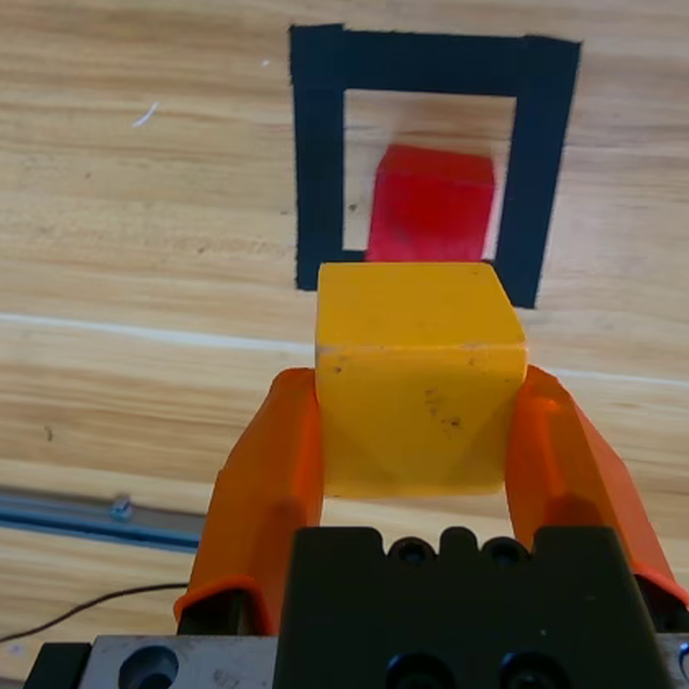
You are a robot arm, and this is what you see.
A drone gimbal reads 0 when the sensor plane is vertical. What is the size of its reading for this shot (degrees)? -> 59
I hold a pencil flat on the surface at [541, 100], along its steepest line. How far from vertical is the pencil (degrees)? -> 90
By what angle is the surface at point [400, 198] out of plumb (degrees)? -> 84
